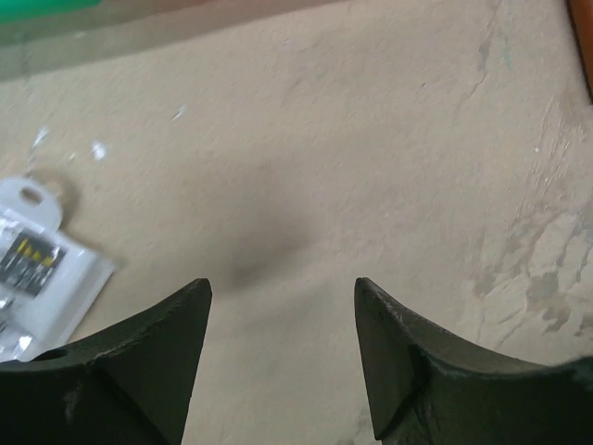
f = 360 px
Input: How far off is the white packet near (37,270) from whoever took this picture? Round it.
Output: Approximately 16cm
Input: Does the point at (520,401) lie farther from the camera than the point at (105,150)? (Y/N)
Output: N
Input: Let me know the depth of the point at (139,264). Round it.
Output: Approximately 17cm
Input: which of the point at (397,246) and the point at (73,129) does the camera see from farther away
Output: The point at (397,246)
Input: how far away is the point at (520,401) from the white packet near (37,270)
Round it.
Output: Approximately 18cm
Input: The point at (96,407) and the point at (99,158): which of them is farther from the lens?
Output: The point at (99,158)
